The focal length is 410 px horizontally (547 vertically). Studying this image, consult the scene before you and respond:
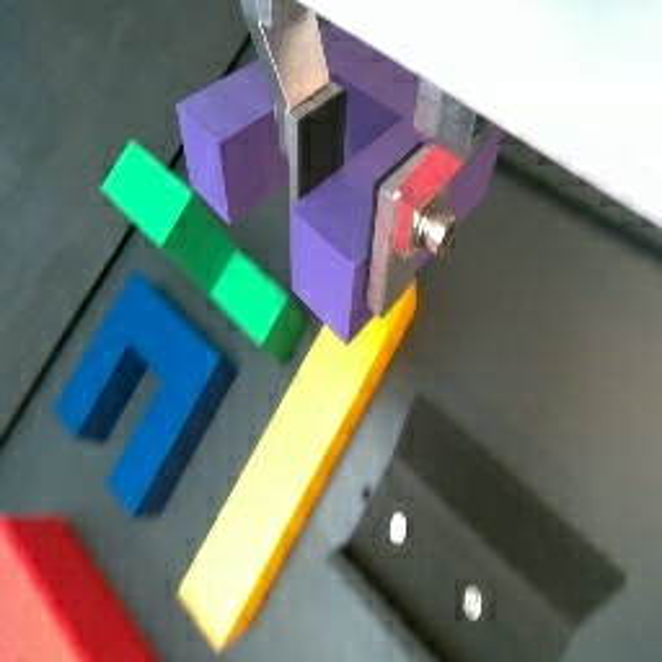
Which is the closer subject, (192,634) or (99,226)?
(192,634)

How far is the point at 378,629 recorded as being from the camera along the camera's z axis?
9.71 inches

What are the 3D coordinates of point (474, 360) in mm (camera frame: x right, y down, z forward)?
(101, 13, 270)

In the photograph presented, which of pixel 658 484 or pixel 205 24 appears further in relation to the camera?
pixel 205 24

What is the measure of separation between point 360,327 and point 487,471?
0.117 metres

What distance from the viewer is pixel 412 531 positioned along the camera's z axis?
249 mm

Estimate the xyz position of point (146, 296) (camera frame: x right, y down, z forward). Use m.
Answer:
(-0.135, -0.022, 0.309)

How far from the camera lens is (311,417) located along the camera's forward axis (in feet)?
0.817

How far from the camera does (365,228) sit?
144mm

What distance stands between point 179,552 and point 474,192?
0.854 ft

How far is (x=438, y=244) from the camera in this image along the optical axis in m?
0.113

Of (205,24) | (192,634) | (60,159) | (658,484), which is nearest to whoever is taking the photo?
(658,484)

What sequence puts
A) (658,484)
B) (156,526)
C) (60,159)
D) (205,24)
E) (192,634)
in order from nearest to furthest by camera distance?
(658,484)
(192,634)
(156,526)
(60,159)
(205,24)

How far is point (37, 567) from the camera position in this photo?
259 mm

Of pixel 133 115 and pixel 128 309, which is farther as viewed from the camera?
pixel 133 115

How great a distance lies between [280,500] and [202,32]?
315 millimetres

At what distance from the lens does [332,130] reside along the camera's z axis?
147 mm

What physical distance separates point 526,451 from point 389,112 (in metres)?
0.175

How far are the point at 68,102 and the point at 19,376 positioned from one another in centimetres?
17.6

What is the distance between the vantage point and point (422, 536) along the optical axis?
247 mm

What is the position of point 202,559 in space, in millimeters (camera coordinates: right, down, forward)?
(-73, 103, 245)

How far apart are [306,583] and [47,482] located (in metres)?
0.226

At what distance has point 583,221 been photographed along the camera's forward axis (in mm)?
274
